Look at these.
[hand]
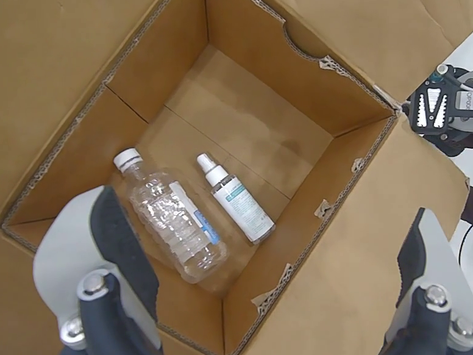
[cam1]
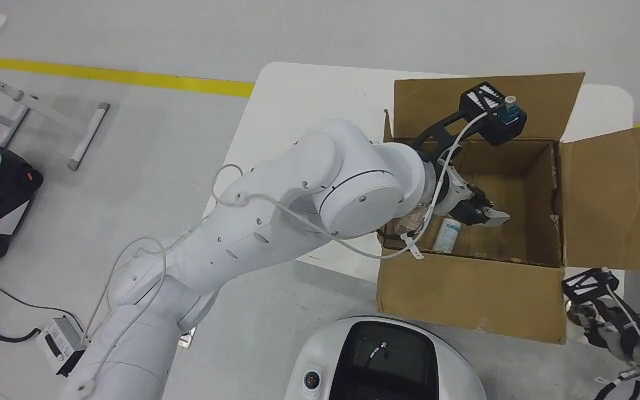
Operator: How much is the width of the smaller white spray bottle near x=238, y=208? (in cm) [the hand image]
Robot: 4.0 cm.
